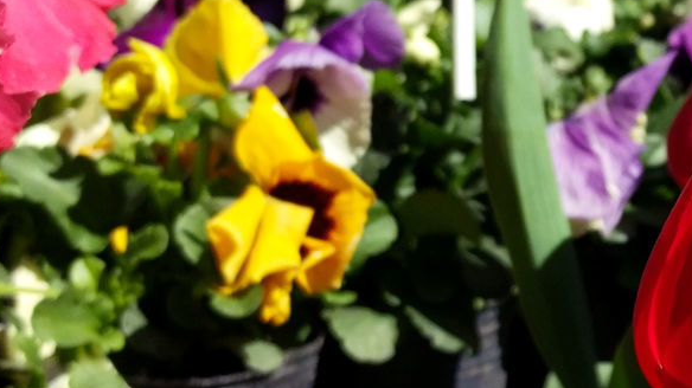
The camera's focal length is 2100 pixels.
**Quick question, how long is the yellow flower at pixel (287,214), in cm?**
Around 6.9 cm, longest side.

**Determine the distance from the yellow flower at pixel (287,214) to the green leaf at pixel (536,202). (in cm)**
About 8.4 cm apart.

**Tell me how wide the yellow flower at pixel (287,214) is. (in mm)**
49 mm wide.

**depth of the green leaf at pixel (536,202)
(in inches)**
Roughly 23.4 in.

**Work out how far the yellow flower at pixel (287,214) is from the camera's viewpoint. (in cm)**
63.0 cm.

